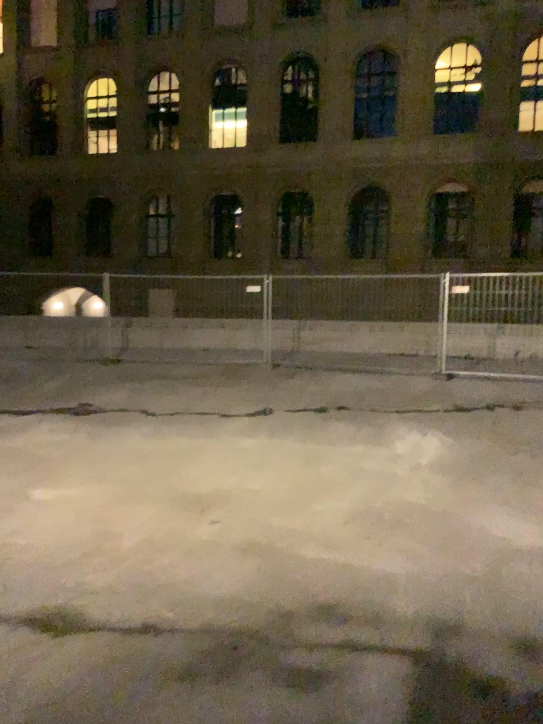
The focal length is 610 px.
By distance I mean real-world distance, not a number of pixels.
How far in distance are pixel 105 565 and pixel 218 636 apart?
1.05m

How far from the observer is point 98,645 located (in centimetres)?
277

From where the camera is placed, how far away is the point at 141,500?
465 cm

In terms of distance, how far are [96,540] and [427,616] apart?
213 cm

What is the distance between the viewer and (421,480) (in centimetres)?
494

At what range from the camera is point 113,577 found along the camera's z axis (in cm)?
344

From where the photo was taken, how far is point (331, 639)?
2.79 meters

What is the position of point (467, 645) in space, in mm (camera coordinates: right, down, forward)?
(880, 1304, 2719)

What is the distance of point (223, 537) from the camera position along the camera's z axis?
400 centimetres

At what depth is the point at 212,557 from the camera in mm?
3699

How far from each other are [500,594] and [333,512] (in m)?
1.47

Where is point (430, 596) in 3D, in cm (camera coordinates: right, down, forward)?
(84, 127, 318)

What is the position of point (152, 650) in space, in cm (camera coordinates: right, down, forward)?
(-53, 133, 272)

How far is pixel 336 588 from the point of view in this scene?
10.8ft

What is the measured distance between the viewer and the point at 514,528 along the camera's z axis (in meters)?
4.02
